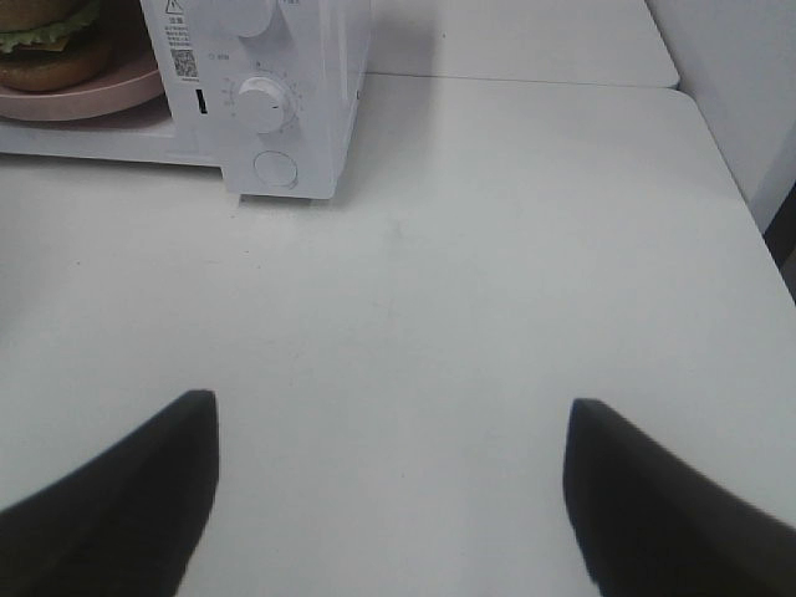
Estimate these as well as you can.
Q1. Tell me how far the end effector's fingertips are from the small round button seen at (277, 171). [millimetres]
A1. 404 millimeters

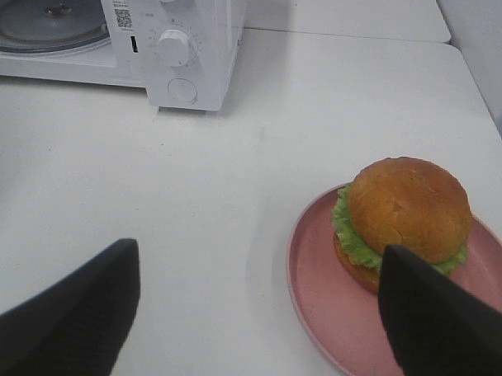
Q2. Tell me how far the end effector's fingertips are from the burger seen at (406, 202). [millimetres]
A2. 220 millimeters

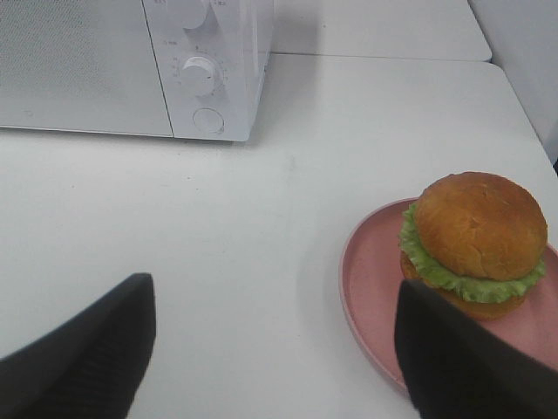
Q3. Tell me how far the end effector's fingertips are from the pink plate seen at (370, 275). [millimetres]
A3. 300 millimeters

